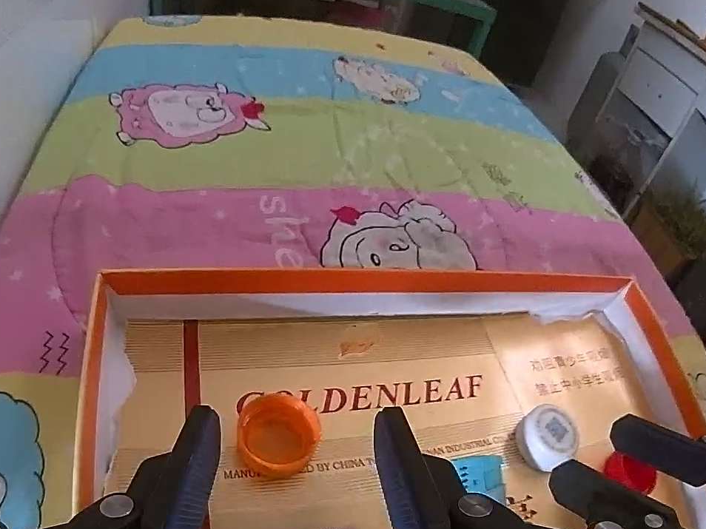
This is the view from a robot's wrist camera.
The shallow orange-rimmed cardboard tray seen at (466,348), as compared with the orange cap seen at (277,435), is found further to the right in the image.
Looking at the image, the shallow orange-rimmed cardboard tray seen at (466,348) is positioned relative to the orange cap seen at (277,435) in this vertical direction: up.
